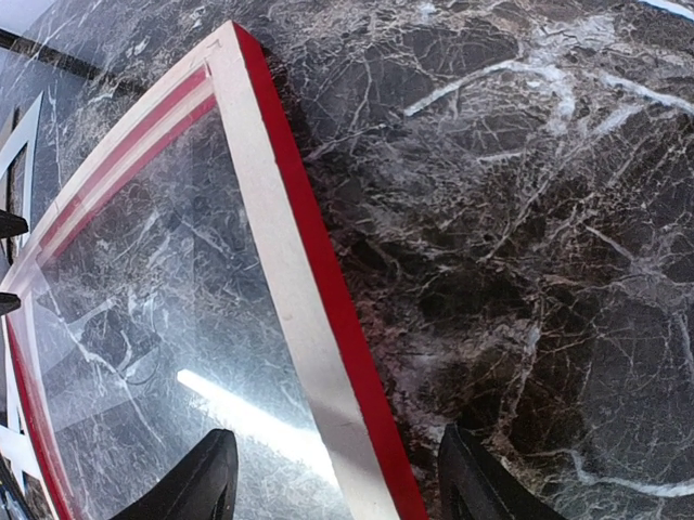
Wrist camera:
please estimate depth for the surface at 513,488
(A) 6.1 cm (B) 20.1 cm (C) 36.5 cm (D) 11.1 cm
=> (A) 6.1 cm
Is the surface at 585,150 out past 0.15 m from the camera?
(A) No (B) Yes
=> (A) No
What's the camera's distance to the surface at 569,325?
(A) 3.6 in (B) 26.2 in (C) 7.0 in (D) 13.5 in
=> (A) 3.6 in
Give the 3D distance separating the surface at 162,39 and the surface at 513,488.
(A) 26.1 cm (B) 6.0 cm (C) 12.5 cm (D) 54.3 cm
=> (A) 26.1 cm
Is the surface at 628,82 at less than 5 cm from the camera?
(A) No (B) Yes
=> (A) No
